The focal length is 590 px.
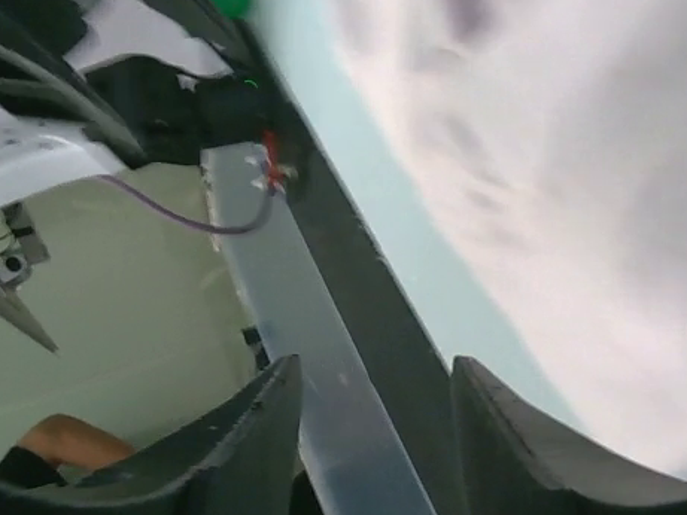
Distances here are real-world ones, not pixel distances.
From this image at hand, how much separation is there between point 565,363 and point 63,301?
1.754 m

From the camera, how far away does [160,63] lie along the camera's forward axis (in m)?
0.522

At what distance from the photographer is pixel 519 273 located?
0.223m

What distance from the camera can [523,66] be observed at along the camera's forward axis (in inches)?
7.66

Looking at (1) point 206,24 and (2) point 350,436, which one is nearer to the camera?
(1) point 206,24

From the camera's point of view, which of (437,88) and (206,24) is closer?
(437,88)

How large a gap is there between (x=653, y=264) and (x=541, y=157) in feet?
0.171

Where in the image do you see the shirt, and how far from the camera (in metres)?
(614, 160), 0.172 metres

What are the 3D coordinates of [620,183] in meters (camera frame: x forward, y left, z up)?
(0.172, -0.084, 0.022)

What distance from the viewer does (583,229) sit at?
190mm

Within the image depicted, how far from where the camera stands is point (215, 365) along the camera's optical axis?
1.808 m

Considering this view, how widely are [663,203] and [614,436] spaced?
9.1 centimetres

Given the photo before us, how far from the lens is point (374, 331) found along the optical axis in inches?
17.77

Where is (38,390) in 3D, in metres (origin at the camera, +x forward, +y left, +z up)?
(1.698, 0.875, -0.384)

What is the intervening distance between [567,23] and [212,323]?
67.84 inches

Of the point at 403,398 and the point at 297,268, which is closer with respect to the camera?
the point at 403,398

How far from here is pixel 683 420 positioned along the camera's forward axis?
0.182 meters

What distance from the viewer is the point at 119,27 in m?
0.754
